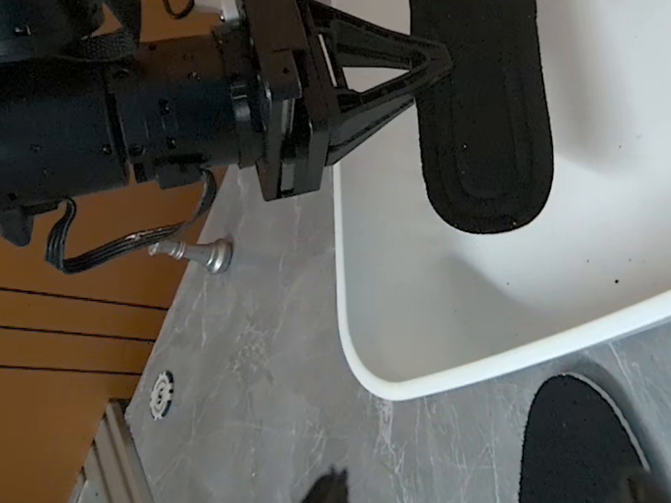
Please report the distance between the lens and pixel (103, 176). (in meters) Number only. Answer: 0.291
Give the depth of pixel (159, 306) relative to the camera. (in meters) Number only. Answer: 0.766
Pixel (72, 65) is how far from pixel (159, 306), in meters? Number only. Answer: 0.504
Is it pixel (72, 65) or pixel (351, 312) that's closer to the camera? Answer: pixel (72, 65)
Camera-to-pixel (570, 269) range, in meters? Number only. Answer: 0.328
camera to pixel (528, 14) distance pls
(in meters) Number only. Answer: 0.343
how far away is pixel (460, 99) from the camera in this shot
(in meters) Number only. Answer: 0.343
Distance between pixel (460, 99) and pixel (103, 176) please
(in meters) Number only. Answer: 0.173
